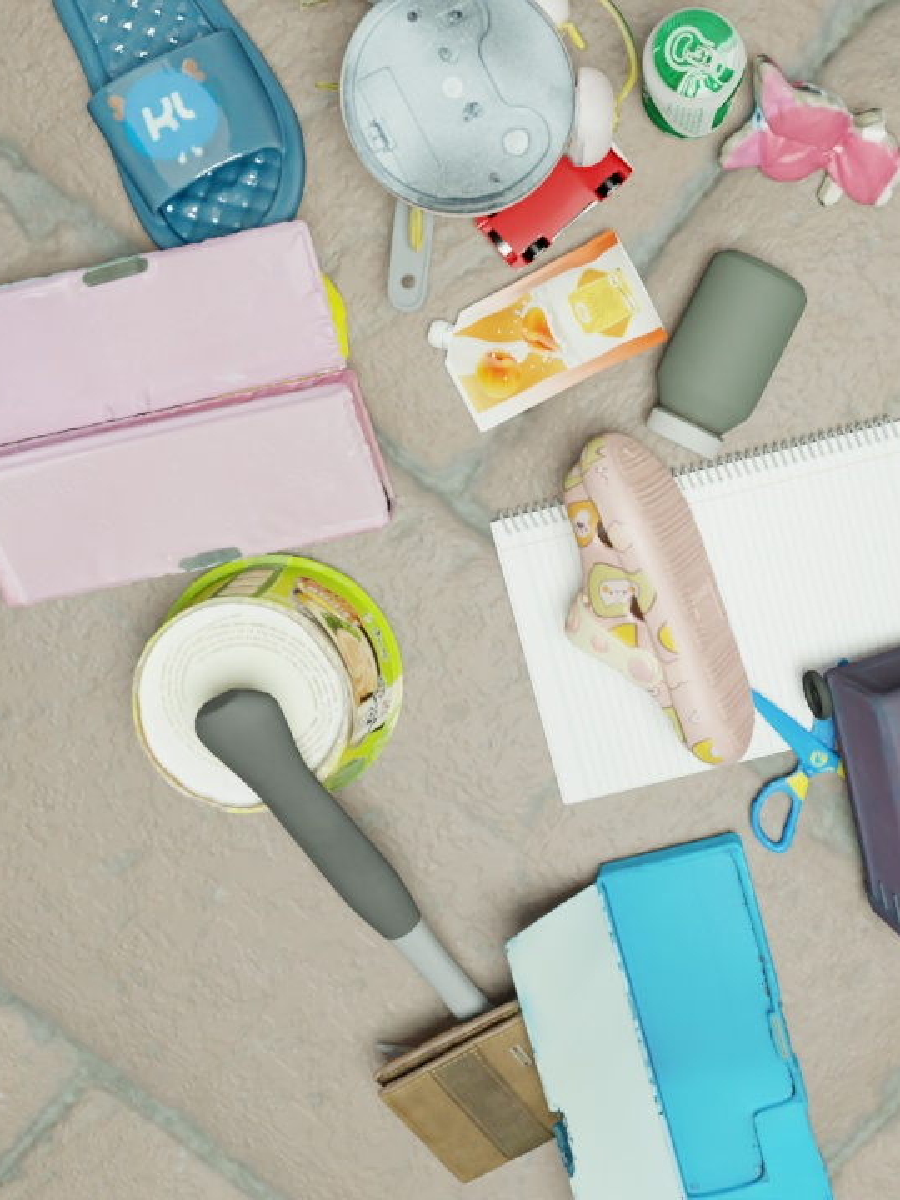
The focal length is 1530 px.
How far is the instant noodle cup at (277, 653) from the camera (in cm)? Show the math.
Edges: (133, 683), (402, 683)
True size across the view ≈ 15.0 cm
Size in pixels = 402 - 133 = 269 px
Depth = focal length * true size / size in pixels = 1530 * 15.0 / 269 = 85.3 cm
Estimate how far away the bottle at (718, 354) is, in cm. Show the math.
Edges: (767, 262), (676, 445)
True size across the view ≈ 11.4 cm
Size in pixels = sqrt((767 - 676)^2 + (445 - 262)^2) = 204 px
Depth = focal length * true size / size in pixels = 1530 * 11.4 / 204 = 85.5 cm
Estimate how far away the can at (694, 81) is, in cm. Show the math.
Edges: (694, 8), (694, 138)
True size across the view ≈ 7.0 cm
Size in pixels = 138 - 8 = 130 px
Depth = focal length * true size / size in pixels = 1530 * 7.0 / 130 = 82.4 cm
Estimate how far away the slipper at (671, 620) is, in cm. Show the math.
Edges: (603, 433), (711, 766)
True size across the view ≈ 19.5 cm
Size in pixels = sqrt((711 - 603)^2 + (766 - 433)^2) = 350 px
Depth = focal length * true size / size in pixels = 1530 * 19.5 / 350 = 85.2 cm
